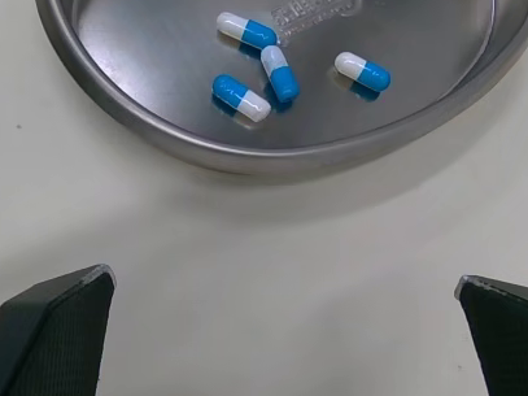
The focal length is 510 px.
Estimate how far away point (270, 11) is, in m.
0.170
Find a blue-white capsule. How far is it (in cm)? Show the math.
Position in the image: (228, 91)
Opposite edges: (214, 80), (266, 115)
Span in pixels = √((266 - 214)² + (115 - 80)²) = 63 px
True span ≈ 1.9 cm
Distance = focal length · true span / span in pixels = 510 · 1.9 / 63 = 15.4 cm
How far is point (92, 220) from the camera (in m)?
0.140
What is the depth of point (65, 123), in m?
0.146
